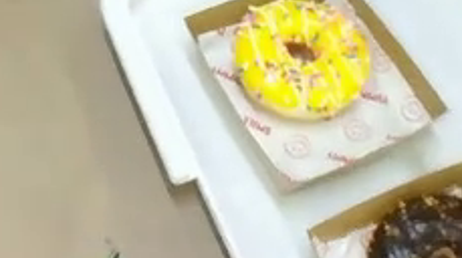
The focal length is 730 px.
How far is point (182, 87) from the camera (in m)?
0.48
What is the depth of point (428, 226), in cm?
41.8
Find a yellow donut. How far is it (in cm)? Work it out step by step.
Pixel: (301, 57)
Edges: (235, 58), (368, 58)
Size in the image = 368 - 235 = 133 px
Physical size ≈ 9.0 cm
Depth = focal length · physical size / size in the image = 730 · 9.0 / 133 = 49.4 cm
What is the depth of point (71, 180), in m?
0.44
